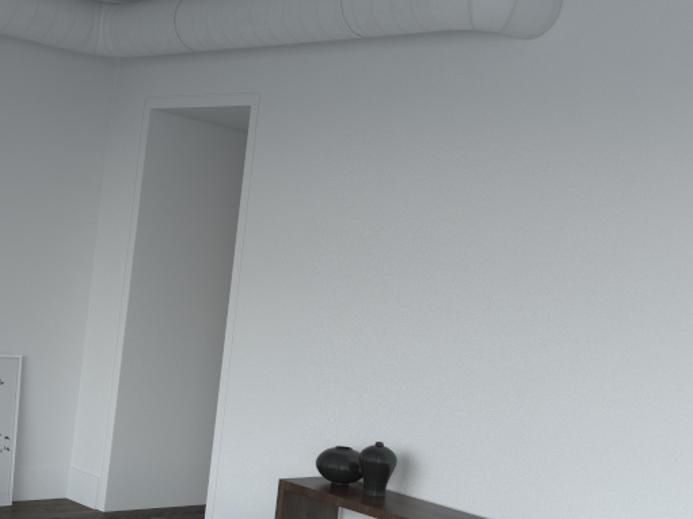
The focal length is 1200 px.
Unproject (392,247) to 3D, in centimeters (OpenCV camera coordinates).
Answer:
(22, -6, 573)

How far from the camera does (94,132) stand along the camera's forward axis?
743 cm

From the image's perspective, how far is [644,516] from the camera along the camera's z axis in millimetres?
4678

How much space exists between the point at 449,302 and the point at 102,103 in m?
3.05

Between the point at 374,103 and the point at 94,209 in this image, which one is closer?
the point at 374,103

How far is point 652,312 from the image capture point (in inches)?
186

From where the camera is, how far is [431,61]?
18.5 ft

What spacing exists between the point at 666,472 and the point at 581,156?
132 cm

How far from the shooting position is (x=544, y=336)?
5.07 m

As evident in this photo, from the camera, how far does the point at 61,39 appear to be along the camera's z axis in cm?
675

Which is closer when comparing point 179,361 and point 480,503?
point 480,503

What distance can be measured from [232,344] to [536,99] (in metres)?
2.25

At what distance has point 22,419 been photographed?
7.22 metres

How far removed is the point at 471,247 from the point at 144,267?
2609 millimetres

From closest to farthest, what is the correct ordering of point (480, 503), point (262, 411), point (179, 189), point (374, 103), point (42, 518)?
point (480, 503), point (374, 103), point (262, 411), point (42, 518), point (179, 189)

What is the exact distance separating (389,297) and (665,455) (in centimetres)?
158

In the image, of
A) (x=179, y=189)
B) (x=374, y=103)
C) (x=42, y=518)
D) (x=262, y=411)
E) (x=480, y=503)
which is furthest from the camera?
(x=179, y=189)

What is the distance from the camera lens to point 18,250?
7.12 m

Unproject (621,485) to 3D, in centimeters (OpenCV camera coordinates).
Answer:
(108, 89, 476)

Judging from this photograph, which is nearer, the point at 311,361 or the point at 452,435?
the point at 452,435

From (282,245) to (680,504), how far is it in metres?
2.53

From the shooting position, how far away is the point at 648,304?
4738mm

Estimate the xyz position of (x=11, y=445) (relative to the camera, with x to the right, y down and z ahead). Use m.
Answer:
(-1.98, 1.10, 7.10)
